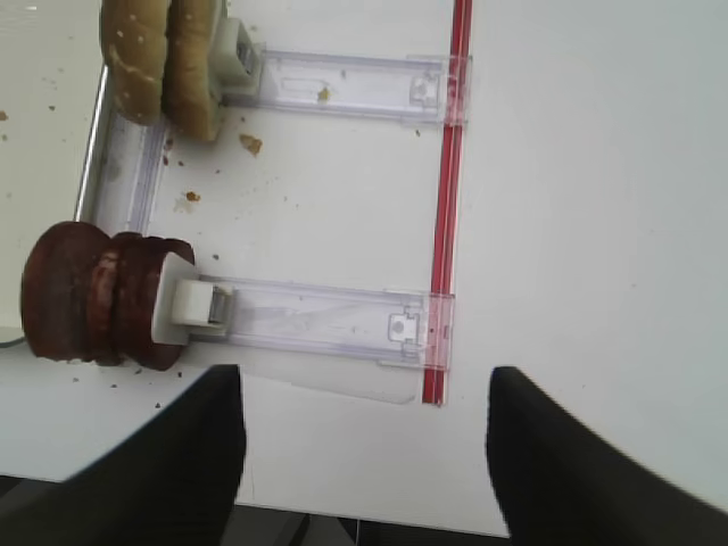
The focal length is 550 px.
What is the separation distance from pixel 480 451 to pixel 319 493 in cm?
8.1

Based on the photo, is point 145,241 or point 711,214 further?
point 711,214

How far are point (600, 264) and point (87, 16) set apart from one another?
0.32 meters

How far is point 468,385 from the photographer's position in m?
0.28

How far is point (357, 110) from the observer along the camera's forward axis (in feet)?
1.01

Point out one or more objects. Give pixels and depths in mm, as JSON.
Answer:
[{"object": "sesame bun", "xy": [160, 51], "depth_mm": 223}]

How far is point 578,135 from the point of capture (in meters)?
0.30

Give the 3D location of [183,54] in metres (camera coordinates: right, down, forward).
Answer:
(-0.077, -0.085, 0.235)

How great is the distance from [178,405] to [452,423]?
0.20m

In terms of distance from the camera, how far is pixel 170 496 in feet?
0.26

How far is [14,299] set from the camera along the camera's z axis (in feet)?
0.96

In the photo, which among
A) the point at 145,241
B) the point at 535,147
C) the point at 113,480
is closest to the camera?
the point at 113,480

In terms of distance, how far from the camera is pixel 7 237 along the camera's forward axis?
0.30m

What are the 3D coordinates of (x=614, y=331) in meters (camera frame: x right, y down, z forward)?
(0.125, 0.038, 0.281)

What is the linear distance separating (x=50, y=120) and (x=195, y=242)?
0.11 meters

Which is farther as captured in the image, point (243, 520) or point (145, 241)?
point (243, 520)

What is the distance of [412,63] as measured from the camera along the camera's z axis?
0.31 m

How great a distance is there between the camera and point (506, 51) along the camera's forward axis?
1.018 feet
